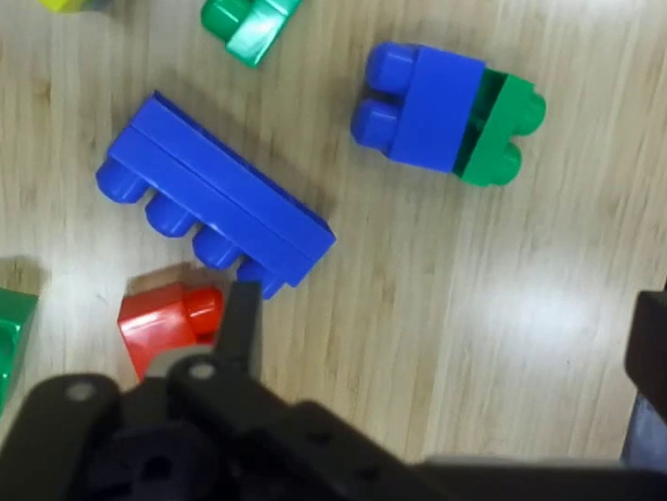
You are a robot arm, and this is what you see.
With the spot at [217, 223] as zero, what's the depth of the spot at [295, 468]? About -275 mm.
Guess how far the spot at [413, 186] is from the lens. About 411 mm.
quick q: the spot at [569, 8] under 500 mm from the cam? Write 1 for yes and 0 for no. 1
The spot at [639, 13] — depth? About 396 mm.
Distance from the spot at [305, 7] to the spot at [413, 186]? About 122 mm.
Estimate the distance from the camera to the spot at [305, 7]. About 365 mm.
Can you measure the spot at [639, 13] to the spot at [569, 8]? About 44 mm.
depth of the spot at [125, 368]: About 416 mm.
